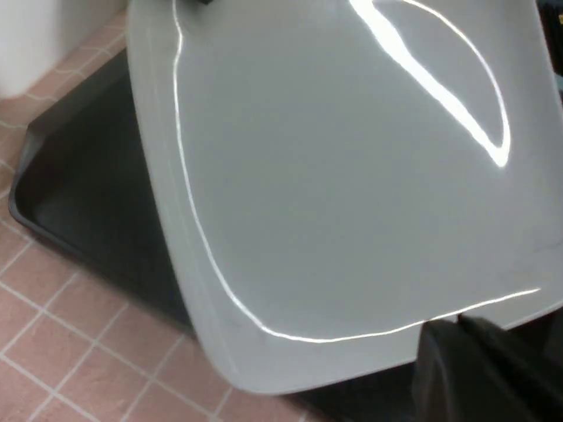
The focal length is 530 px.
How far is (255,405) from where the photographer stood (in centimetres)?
34.0

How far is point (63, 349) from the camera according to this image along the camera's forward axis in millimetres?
357

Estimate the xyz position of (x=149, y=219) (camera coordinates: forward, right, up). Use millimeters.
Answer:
(421, -106, -7)

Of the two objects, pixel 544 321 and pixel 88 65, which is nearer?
pixel 544 321

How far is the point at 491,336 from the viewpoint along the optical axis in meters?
0.100

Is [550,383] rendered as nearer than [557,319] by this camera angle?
Yes

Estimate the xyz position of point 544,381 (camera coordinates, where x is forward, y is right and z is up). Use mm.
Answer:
(86, 42, -27)

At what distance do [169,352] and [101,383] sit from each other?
1.85 inches

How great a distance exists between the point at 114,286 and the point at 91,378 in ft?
0.222

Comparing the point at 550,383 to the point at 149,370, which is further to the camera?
the point at 149,370

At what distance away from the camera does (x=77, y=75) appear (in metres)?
0.517

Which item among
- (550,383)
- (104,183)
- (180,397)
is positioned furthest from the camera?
(104,183)

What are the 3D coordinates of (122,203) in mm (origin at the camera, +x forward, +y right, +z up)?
(429, -130, 6)

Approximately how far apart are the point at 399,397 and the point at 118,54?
1.274ft

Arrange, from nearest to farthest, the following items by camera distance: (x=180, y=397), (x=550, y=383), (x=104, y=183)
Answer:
(x=550, y=383)
(x=180, y=397)
(x=104, y=183)

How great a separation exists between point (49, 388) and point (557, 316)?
0.347 m

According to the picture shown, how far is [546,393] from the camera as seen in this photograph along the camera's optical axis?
0.275ft

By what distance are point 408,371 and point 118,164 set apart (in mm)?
284

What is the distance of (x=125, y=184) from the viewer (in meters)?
0.441

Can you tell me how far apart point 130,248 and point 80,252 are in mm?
37

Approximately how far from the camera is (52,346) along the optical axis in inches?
14.09

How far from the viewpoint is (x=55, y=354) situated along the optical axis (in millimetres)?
355

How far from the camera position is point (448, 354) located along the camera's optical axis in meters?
0.095
